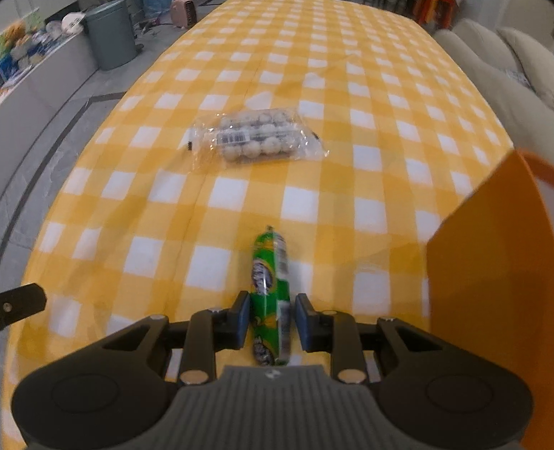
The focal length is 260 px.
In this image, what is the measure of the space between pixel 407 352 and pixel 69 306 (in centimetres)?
21.4

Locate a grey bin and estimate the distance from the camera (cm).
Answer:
(110, 34), 95.5 cm

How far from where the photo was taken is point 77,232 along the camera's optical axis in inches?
7.16

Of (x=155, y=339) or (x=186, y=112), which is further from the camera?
(x=186, y=112)

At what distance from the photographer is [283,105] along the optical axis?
266mm

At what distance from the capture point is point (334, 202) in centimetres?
20.6

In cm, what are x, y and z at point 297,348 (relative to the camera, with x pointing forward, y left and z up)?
(13.7, -1.2, -6.8)

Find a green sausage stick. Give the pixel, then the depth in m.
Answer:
(269, 281), 0.130 m

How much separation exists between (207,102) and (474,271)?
0.29 metres

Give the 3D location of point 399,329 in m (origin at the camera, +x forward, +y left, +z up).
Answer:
(0.080, -0.042, -0.035)

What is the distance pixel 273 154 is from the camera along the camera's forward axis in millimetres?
214

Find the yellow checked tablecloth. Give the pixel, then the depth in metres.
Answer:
(349,84), 0.300 metres

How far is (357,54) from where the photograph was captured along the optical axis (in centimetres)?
35.5

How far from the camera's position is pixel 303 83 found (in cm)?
29.2

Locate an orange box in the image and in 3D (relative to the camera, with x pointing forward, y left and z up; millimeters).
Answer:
(493, 264), at (110, -118, -20)

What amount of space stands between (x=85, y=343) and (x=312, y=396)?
0.18 m

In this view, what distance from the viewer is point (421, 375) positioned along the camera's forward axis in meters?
0.05

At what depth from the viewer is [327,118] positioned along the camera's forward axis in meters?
0.26

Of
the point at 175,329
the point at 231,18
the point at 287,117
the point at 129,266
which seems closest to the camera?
the point at 175,329

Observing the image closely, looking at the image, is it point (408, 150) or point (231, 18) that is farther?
point (231, 18)

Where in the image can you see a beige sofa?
[510, 67]

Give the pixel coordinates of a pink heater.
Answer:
(182, 10)

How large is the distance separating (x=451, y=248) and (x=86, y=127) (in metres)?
1.24
